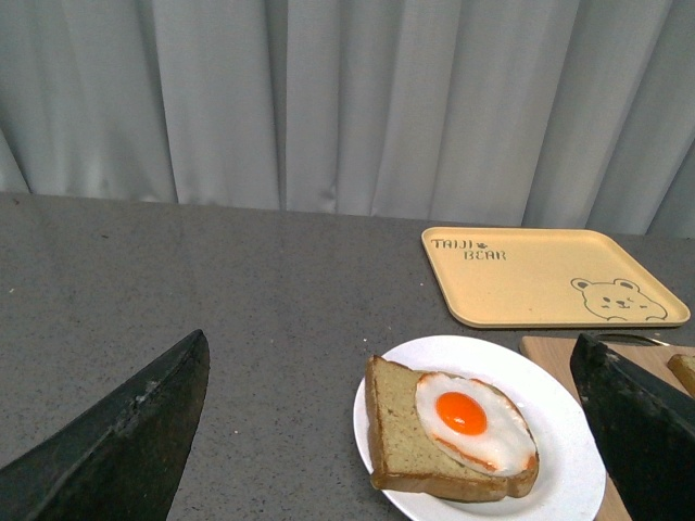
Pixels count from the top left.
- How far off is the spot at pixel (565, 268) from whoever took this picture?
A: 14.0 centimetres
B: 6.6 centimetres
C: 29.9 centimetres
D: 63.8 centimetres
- D: 63.8 centimetres
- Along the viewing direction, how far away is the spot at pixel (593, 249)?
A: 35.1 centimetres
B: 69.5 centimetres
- B: 69.5 centimetres
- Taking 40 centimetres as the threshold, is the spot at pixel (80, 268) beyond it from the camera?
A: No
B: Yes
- B: Yes
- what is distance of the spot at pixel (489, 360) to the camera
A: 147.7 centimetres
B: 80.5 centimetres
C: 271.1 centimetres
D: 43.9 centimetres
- D: 43.9 centimetres
